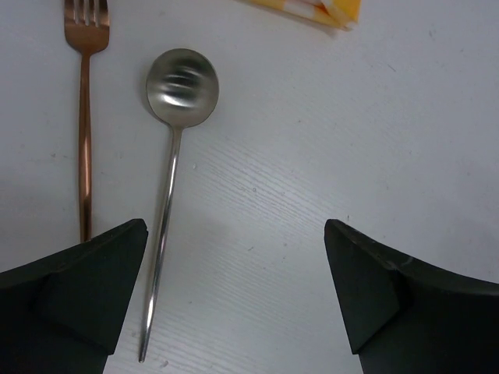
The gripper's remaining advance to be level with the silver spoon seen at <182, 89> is 9.5 centimeters.
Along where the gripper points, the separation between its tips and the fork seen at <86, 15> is 13.0 centimeters.
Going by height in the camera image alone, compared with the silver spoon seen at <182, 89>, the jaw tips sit lower.
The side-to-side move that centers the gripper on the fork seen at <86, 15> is 10.1 centimeters to the left.
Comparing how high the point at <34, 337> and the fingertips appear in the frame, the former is lower.
